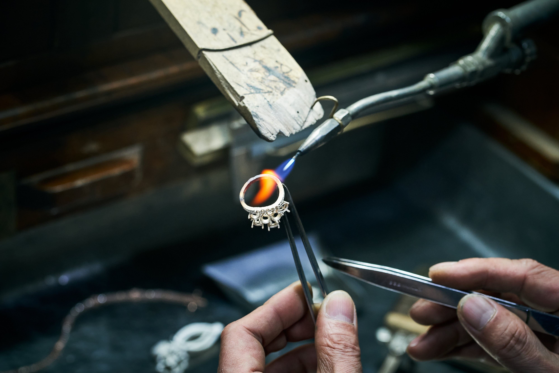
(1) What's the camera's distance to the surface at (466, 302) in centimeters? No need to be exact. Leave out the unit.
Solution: 38
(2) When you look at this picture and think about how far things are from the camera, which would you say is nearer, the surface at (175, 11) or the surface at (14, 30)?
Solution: surface at (175, 11)
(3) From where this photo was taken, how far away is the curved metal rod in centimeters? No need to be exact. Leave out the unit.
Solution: 38
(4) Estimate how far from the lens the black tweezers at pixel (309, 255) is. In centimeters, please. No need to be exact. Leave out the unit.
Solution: 37
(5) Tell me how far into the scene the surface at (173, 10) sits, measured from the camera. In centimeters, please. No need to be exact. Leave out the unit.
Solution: 36
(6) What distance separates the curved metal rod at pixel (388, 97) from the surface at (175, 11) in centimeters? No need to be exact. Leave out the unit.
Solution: 11
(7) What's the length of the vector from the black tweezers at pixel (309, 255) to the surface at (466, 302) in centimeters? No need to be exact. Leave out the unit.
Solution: 8
